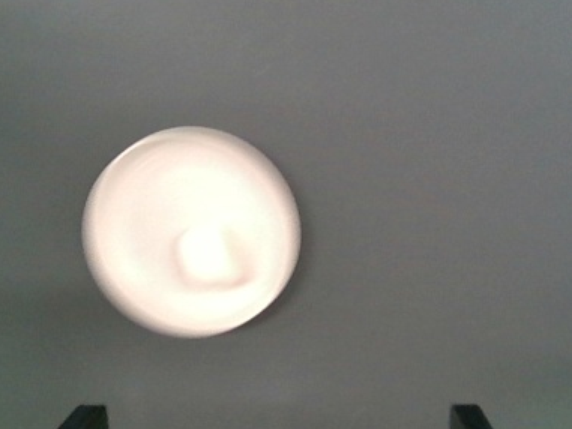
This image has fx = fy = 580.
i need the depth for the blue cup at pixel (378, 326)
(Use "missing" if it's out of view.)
missing

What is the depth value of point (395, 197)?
Looks like 548 millimeters.

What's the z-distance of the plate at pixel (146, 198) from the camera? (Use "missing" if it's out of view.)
It's roughly 559 millimeters from the lens.

